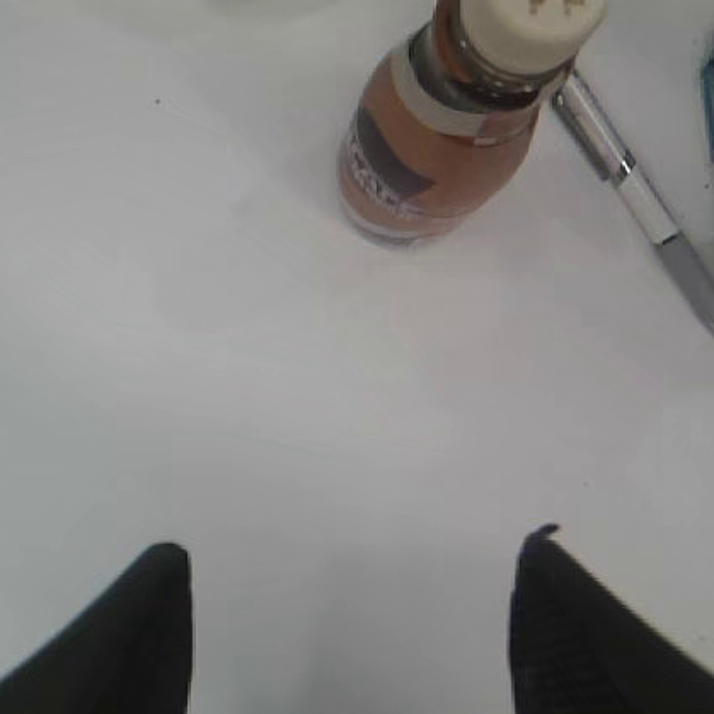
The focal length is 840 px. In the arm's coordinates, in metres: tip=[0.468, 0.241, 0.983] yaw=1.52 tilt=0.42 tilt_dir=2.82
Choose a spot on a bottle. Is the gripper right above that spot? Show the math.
Bottle: at (440, 135)
Spot straight below the gripper: (278, 476)
Offset right in the picture ≈ 0.040 m
Offset up in the picture ≈ 0.107 m
Picture right, in the arm's axes = (cos(yaw), sin(yaw)) = (cos(1.52), sin(1.52)) = (0.051, 0.999)
Picture up, in the arm's axes = (-sin(yaw), cos(yaw)) = (-0.999, 0.051)
Move = offset right × picture right + offset up × picture up = 0.040 × (0.051, 0.999) + 0.107 × (-0.999, 0.051) = (-0.105, 0.045) m
Target = tip + move = (0.468, 0.241) + (-0.105, 0.045) = (0.363, 0.286) m
Length of the move = √((-0.105)² + 0.045²) = 0.114 m
Lined up (within 0.02 m)? 0.114 ≥ 0.02, so no
